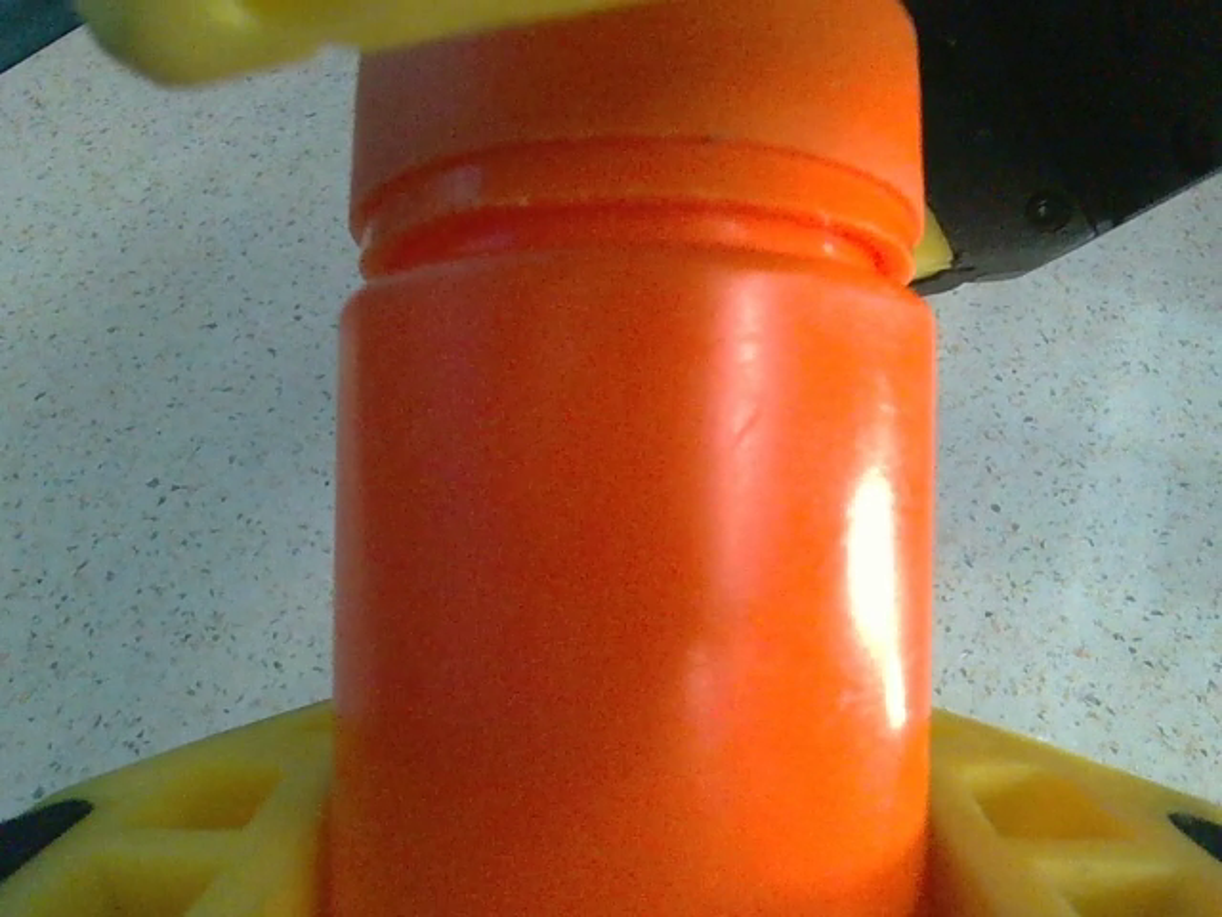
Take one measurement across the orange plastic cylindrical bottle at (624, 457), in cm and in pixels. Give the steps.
Actual size ≈ 4.8 cm
Edges: (340, 453), (932, 463)
Size in the image = sqrt((932 - 340)^2 + (463 - 453)^2) = 592 px
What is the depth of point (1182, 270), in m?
0.370
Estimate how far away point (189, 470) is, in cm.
29.0
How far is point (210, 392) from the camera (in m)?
0.309
